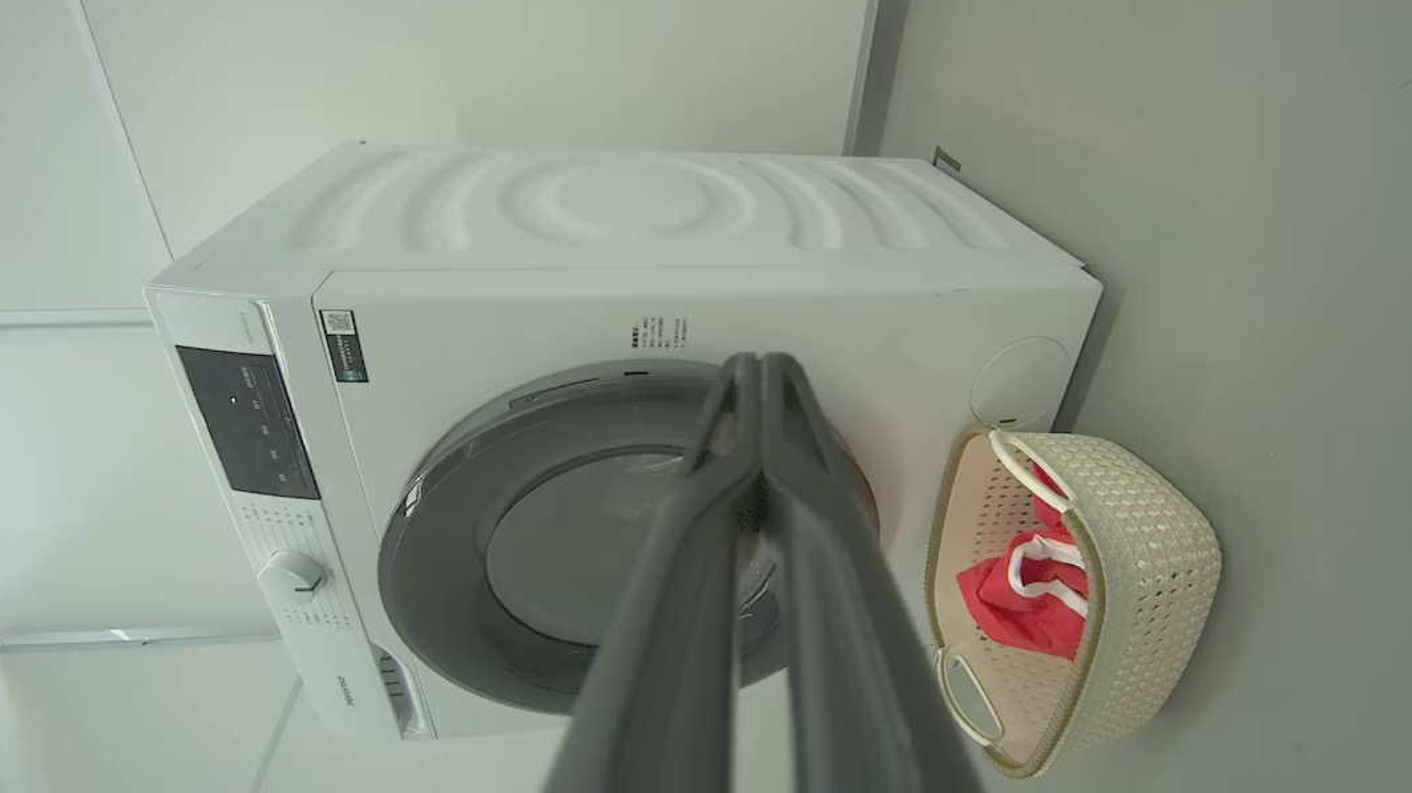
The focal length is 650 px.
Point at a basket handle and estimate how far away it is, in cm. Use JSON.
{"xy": [1007, 439], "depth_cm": 57.4}
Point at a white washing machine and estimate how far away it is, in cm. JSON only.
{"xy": [456, 323], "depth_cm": 52.5}
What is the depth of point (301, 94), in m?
0.982
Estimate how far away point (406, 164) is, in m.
0.805
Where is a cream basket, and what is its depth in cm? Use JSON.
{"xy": [1065, 704], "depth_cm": 48.0}
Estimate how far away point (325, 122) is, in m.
1.005
